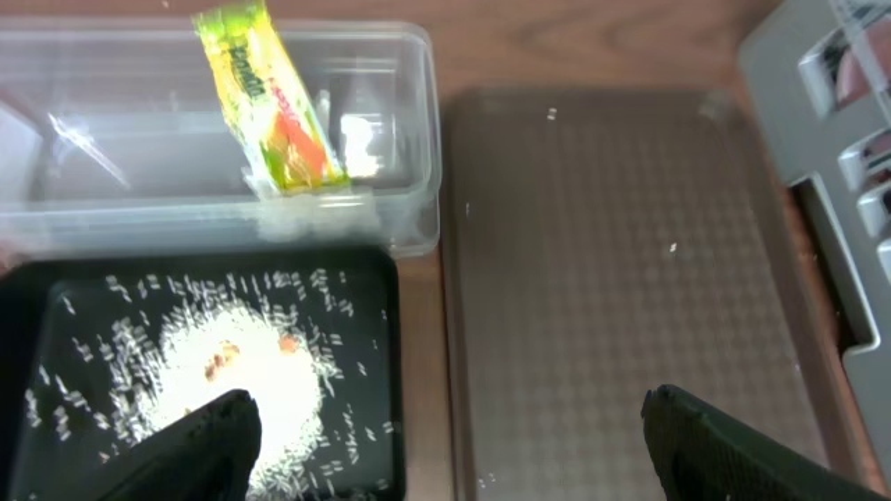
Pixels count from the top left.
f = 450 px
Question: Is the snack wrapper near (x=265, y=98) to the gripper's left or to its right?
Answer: left

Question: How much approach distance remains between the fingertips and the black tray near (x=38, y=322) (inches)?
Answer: 7.7 in

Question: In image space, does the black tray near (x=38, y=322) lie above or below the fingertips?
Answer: above

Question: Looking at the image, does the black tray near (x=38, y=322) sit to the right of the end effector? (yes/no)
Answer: no

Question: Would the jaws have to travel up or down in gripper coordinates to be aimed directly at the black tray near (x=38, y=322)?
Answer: down

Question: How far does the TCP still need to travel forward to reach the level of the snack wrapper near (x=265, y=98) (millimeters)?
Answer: 244 mm

